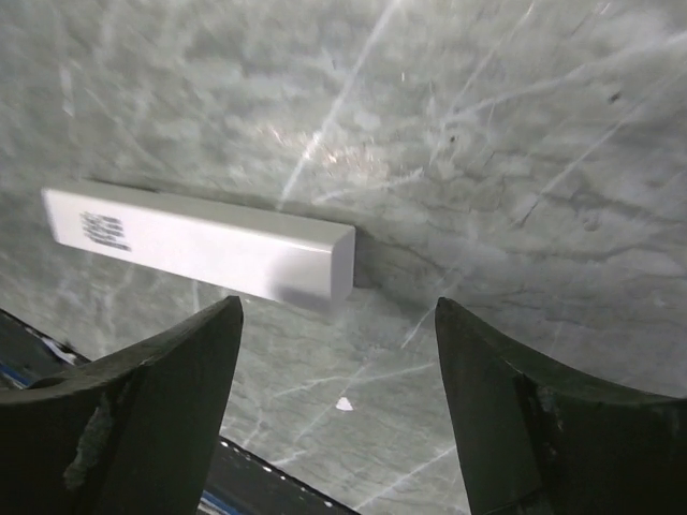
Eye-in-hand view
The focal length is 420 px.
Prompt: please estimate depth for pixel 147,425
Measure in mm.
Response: 84 millimeters

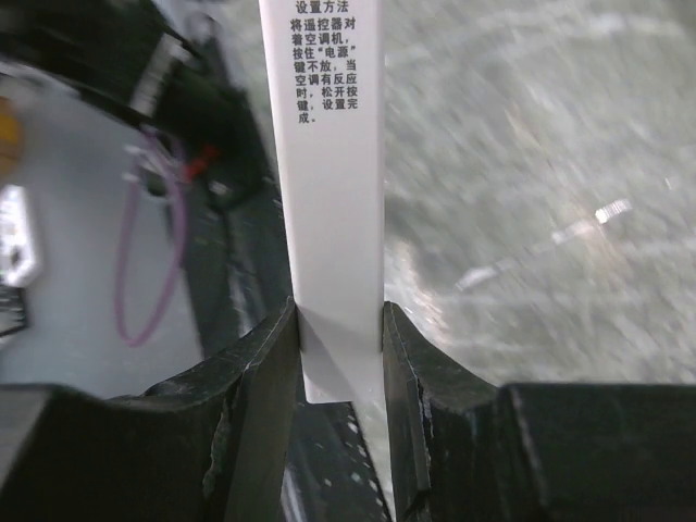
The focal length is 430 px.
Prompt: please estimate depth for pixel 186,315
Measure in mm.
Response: 385 millimeters

